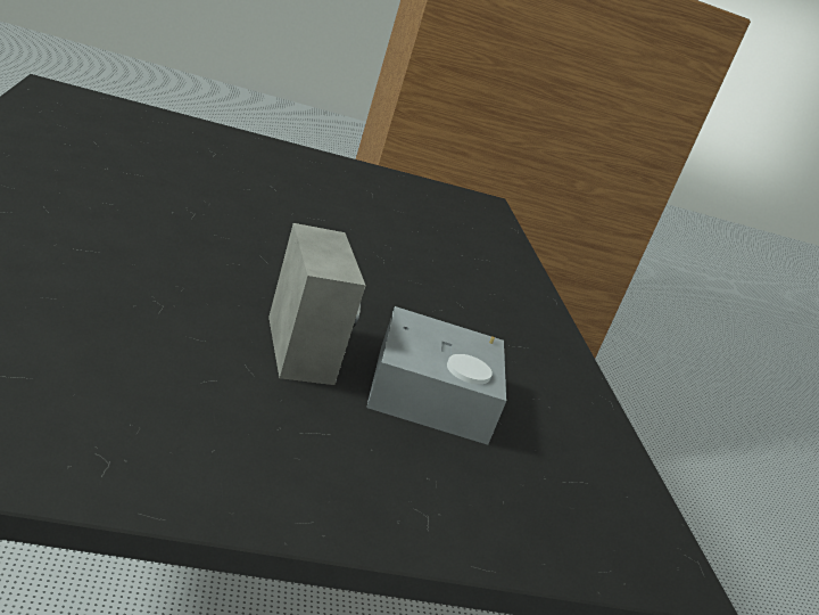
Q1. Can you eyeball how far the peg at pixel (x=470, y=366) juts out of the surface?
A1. 6 mm

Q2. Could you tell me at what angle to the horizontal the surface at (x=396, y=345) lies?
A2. 0 deg

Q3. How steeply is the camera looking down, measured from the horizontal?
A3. 25 deg

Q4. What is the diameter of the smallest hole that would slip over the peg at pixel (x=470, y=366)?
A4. 51 mm

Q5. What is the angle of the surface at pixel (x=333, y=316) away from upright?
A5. 0 deg

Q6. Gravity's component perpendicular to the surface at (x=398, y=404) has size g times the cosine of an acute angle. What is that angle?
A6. 90 deg

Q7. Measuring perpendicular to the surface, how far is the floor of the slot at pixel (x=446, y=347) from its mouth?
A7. 3 mm

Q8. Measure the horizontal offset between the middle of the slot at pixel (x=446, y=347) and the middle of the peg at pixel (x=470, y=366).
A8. 48 mm

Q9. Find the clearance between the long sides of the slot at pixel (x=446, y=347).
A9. 12 mm

